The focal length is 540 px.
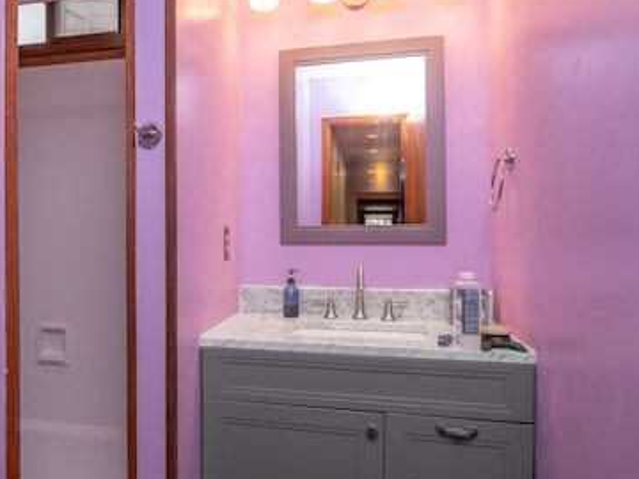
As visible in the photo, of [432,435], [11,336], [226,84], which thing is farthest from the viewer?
[226,84]

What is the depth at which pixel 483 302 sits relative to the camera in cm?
206

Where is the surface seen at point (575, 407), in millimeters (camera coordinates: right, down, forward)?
(544, 365, 1305)

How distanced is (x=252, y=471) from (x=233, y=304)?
660mm

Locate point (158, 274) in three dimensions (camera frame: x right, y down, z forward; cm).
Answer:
(-44, 10, 142)

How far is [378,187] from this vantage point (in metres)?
2.18

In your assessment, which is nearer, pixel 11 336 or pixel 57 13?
pixel 11 336

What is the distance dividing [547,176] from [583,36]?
37 cm

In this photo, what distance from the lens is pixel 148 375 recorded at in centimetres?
142

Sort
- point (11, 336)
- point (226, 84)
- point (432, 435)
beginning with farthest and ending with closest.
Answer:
point (226, 84)
point (432, 435)
point (11, 336)

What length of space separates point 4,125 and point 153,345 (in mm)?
888

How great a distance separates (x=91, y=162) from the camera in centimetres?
198

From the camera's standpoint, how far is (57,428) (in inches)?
79.3

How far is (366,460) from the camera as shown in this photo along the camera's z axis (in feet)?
5.51

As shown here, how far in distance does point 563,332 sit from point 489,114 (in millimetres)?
1035

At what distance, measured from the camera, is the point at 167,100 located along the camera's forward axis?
1398 millimetres

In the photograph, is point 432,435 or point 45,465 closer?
point 432,435

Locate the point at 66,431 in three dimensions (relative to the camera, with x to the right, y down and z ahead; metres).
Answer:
(-1.01, 0.77, 2.01)

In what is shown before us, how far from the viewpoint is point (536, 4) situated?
1.54 metres

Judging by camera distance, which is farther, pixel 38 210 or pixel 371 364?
pixel 38 210

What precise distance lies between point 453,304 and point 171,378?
3.51 feet

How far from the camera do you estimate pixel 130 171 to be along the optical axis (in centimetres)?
141

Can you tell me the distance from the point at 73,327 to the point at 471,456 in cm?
148
